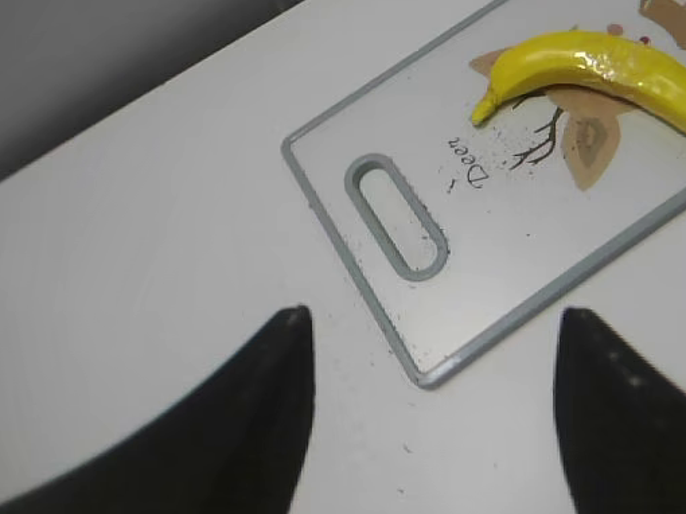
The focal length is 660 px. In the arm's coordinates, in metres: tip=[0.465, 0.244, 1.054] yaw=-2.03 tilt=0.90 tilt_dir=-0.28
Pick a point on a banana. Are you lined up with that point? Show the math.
Banana: pixel (634, 82)
Where the gripper would land, going straight down: (539, 496)
Error right in the image ≈ 0.082 m
Error up in the image ≈ 0.236 m
Image right, in the arm's axes = (cos(yaw), sin(yaw)) = (cos(-2.03), sin(-2.03)) = (-0.443, -0.896)
Image up, in the arm's axes = (-sin(yaw), cos(yaw)) = (0.896, -0.443)
Move = error right · image right + error up · image up = 0.082 · (-0.443, -0.896) + 0.236 · (0.896, -0.443) = (0.175, -0.178) m
Target = tip + move = (0.465, 0.244) + (0.175, -0.178) = (0.640, 0.066) m
Length of the move = √(0.175² + (-0.178)²) = 0.250 m
Lined up (within 0.02 m)? 0.250 ≥ 0.02, so no
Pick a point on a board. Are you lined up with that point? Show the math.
Board: pixel (526, 241)
Where the gripper would land, going straight down: (539, 496)
Error right in the image ≈ 0.005 m
Error up in the image ≈ 0.146 m
Image right, in the arm's axes = (cos(yaw), sin(yaw)) = (cos(-2.03), sin(-2.03)) = (-0.443, -0.896)
Image up, in the arm's axes = (-sin(yaw), cos(yaw)) = (0.896, -0.443)
Move = error right · image right + error up · image up = 0.005 · (-0.443, -0.896) + 0.146 · (0.896, -0.443) = (0.129, -0.069) m
Target = tip + move = (0.465, 0.244) + (0.129, -0.069) = (0.594, 0.175) m
Length of the move = √(0.129² + (-0.069)²) = 0.146 m
Lined up (within 0.02 m)? 0.146 ≥ 0.02, so no
